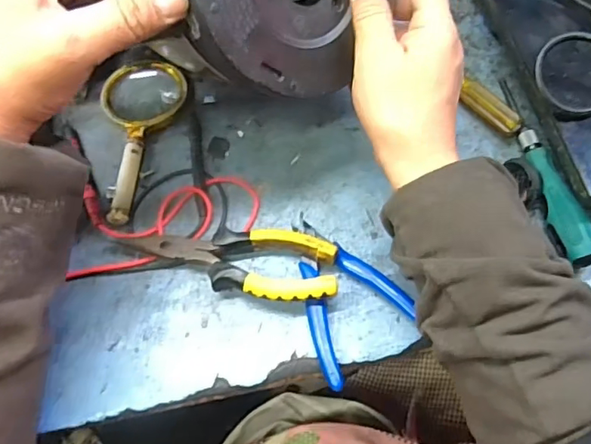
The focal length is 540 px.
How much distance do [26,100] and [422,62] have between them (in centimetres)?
21.6

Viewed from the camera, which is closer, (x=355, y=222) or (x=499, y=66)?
(x=355, y=222)

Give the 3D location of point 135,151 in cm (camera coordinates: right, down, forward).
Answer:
(-12.5, -5.8, 45.3)

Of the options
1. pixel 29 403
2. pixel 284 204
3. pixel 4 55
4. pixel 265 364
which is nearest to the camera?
pixel 4 55

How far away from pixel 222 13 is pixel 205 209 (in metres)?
0.167

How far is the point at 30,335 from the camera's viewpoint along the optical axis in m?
0.321

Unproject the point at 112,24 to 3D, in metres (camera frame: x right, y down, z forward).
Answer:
(-0.091, -0.101, 0.281)

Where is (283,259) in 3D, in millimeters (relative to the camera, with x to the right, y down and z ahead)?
(-7, 27, 417)

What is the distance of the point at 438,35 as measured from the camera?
0.319 meters

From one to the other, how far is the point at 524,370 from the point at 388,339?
0.346 feet

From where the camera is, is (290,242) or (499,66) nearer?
(290,242)

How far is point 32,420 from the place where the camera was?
35.1 cm

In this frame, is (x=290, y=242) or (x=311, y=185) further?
(x=311, y=185)

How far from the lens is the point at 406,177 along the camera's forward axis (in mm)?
329

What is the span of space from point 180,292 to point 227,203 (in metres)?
0.076

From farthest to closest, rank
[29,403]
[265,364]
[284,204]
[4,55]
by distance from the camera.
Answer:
1. [284,204]
2. [265,364]
3. [29,403]
4. [4,55]

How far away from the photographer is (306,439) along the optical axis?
0.423 meters

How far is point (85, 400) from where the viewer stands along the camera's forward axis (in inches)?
15.43

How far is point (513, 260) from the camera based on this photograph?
0.304m

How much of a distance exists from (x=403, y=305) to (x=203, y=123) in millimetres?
227

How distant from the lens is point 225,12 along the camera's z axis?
299 millimetres

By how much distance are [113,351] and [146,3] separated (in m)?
0.237

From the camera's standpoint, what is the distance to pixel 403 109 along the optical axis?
0.320 metres
